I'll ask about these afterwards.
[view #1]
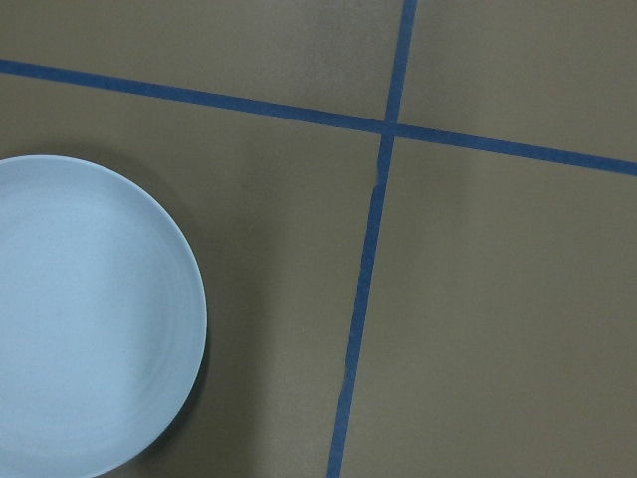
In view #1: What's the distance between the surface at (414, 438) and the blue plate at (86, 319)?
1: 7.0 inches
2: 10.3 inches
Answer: 2
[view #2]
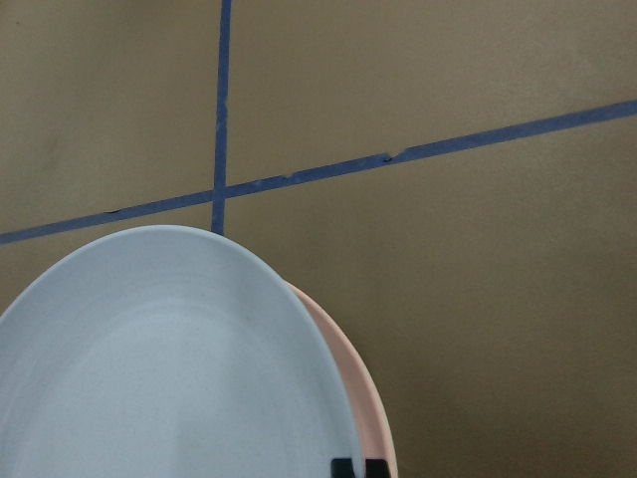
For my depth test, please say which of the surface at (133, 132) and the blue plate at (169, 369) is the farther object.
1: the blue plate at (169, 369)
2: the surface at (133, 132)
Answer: 2
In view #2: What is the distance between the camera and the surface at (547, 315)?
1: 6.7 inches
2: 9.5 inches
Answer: 2
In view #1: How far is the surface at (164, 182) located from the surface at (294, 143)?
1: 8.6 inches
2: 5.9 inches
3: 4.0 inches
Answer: 3
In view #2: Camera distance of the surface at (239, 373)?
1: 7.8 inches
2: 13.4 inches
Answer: 1
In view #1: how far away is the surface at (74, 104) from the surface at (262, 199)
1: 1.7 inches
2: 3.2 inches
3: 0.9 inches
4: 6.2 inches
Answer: 4
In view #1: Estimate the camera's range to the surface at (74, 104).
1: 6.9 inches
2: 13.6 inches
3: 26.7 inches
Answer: 2
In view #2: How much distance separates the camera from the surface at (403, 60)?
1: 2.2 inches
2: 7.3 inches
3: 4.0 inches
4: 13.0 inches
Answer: 4
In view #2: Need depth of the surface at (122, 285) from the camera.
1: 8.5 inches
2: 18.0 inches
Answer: 1
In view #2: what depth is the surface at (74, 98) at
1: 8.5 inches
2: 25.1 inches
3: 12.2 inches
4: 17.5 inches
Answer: 4
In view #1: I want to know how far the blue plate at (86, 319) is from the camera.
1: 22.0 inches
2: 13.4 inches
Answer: 2
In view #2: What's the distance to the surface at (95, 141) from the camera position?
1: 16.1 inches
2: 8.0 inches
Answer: 1
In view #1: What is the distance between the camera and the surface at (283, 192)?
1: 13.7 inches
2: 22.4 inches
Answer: 1
